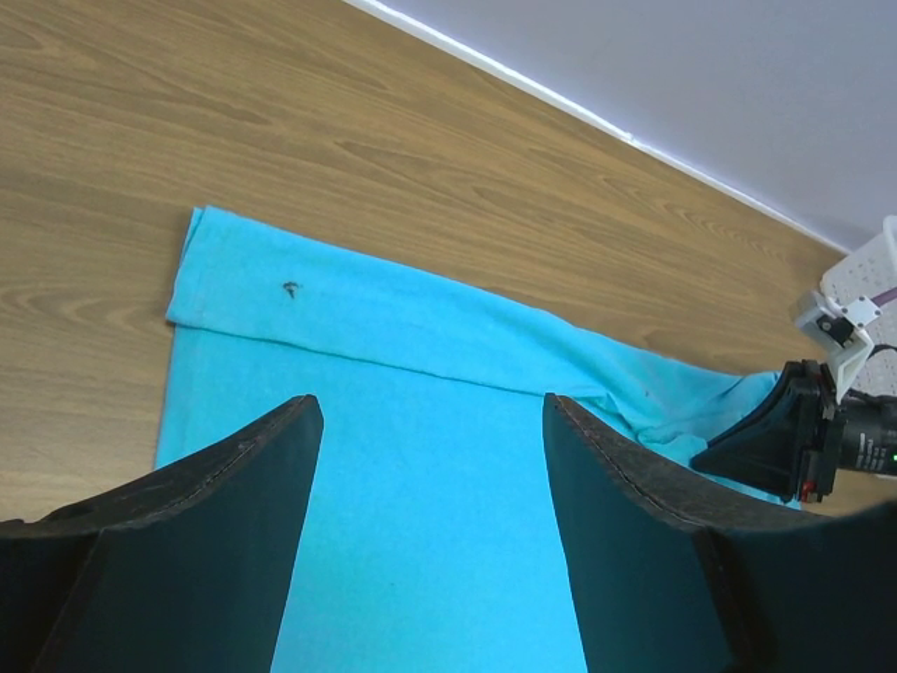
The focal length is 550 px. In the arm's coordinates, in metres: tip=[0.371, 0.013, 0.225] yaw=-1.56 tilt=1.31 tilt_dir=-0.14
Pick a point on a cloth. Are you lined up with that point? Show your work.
Cloth: at (430, 568)
Going straight down, the gripper lands at: (268, 491)
Gap right in the picture ≈ 0.108 m
Gap up in the picture ≈ -0.042 m
Picture right, in the arm's axes = (cos(yaw), sin(yaw)) = (cos(-1.56), sin(-1.56)) = (0.011, -1.000)
Picture up, in the arm's axes = (-sin(yaw), cos(yaw)) = (1.000, 0.011)
Move = gap right · picture right + gap up · picture up = 0.108 · (0.011, -1.000) + (-0.042) · (1.000, 0.011) = (-0.041, -0.108) m
New position = tip + move = (0.371, 0.013) + (-0.041, -0.108) = (0.330, -0.095) m
Distance to move = √((-0.041)² + (-0.108)²) = 0.116 m
Lined up (within 0.02 m)? 0.116 ≥ 0.02, so no
